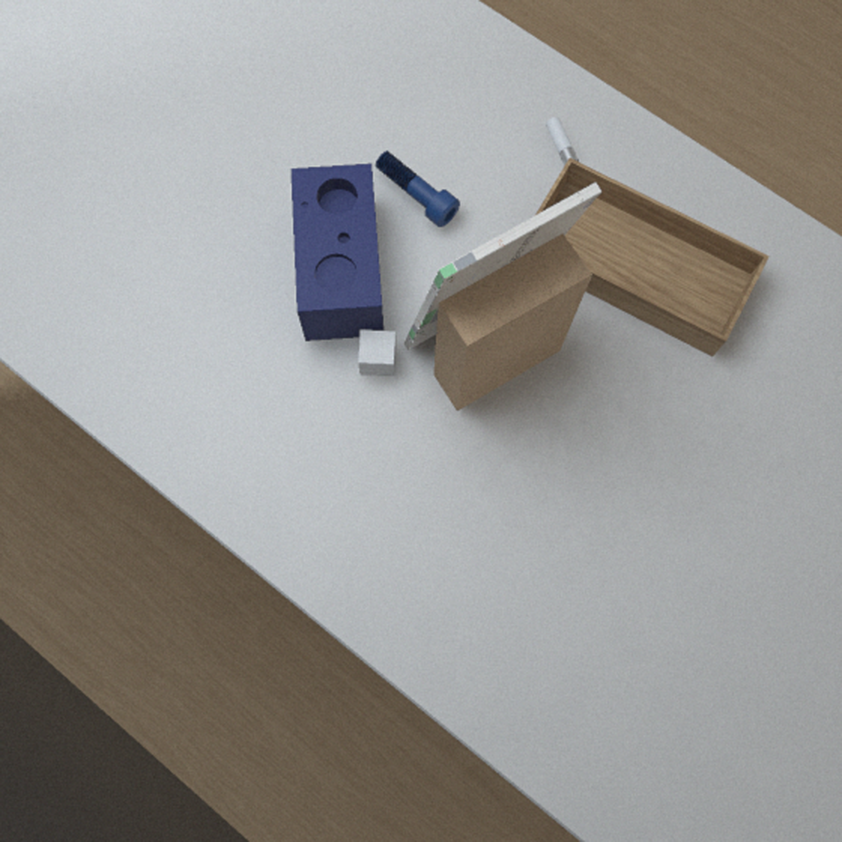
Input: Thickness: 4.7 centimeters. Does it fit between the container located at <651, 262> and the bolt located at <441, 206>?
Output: Yes
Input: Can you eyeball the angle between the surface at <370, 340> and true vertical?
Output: 90 degrees
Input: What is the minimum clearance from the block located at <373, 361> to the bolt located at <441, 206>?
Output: 11.8 centimeters
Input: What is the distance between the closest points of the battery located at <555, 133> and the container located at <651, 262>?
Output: 1.0 centimeters
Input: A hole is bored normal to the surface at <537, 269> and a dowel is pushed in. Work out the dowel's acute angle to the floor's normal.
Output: 0 degrees
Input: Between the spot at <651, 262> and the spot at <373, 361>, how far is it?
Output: 27.8 centimeters
